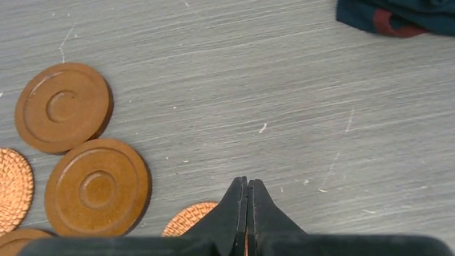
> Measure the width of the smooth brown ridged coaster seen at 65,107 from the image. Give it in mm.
110 mm
